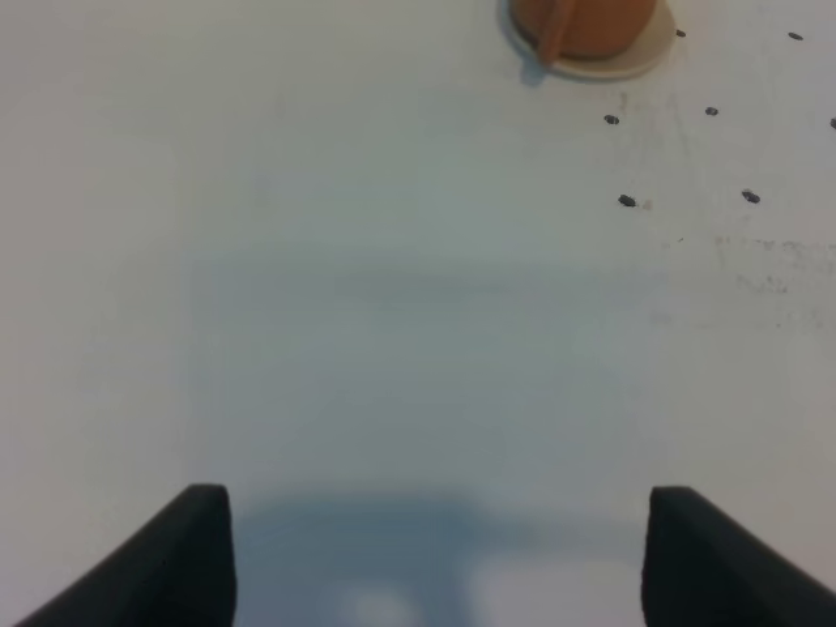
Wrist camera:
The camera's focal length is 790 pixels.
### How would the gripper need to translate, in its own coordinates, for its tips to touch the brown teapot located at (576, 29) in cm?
Right 8.6 cm, up 4.9 cm, forward 38.6 cm.

